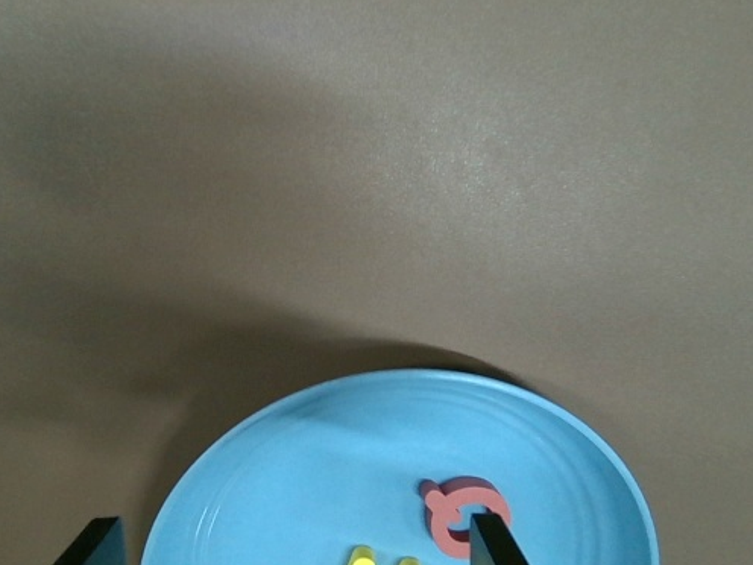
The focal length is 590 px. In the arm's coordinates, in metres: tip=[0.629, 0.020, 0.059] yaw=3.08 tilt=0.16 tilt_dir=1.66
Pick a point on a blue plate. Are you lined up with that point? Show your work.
Blue plate: at (315, 480)
Spot straight below the gripper: (302, 430)
Offset right in the picture ≈ 0.004 m
Offset up in the picture ≈ -0.024 m
Picture right, in the arm's axes = (cos(yaw), sin(yaw)) = (cos(3.08), sin(3.08)) = (-0.998, 0.062)
Picture up, in the arm's axes = (-sin(yaw), cos(yaw)) = (-0.062, -0.998)
Move = offset right · picture right + offset up · picture up = 0.004 · (-0.998, 0.062) + (-0.024) · (-0.062, -0.998) = (-0.003, 0.024) m
Goal = tip + move = (0.629, 0.020) + (-0.003, 0.024) = (0.626, 0.044) m
Distance to move = √((-0.003)² + 0.024²) = 0.024 m
Lined up (within 0.02 m)? 0.024 ≥ 0.02, so no
